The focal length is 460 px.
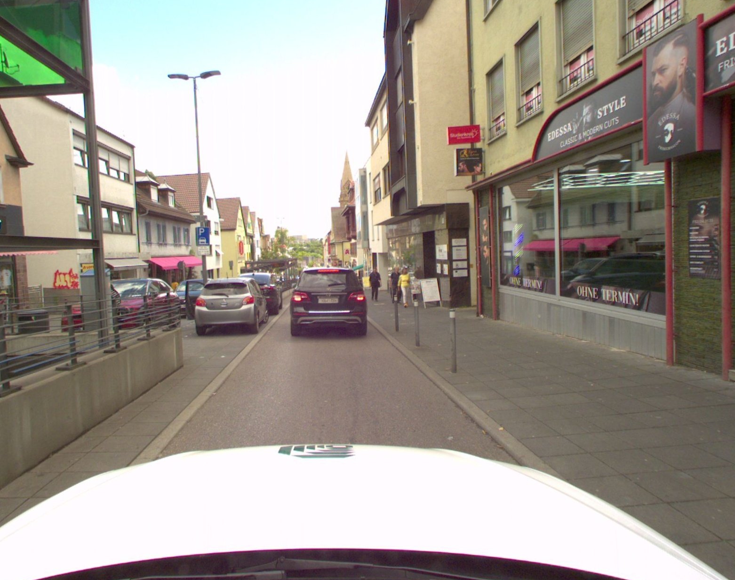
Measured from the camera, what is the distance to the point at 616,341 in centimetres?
781

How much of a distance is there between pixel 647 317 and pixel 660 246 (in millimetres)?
1119

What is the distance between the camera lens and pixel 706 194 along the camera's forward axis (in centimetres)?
593

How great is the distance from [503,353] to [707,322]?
278 cm

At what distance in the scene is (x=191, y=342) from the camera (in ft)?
33.3

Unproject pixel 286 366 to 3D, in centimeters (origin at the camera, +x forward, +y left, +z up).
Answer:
(756, 140, -126)

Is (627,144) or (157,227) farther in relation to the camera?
(157,227)

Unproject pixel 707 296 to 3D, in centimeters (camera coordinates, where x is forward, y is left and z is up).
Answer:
(603, -398, -6)

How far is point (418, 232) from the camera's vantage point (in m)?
21.1

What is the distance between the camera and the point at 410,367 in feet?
24.8

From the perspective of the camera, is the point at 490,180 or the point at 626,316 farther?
the point at 490,180

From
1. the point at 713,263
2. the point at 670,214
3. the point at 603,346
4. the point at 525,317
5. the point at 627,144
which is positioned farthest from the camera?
the point at 525,317

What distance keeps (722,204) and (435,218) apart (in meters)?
12.3

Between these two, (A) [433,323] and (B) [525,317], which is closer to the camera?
(B) [525,317]

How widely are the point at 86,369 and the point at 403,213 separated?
17.0 metres

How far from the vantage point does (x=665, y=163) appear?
635cm

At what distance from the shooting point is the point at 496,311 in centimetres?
1246

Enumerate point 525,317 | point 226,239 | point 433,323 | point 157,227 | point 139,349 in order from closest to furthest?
point 139,349
point 525,317
point 433,323
point 157,227
point 226,239

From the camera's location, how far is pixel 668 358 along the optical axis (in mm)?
6578

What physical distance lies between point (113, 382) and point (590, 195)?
1289cm

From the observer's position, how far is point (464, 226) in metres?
16.5

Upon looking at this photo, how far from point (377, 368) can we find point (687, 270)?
4.29m

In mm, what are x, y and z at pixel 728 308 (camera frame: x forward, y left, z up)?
(5733, -3985, -189)
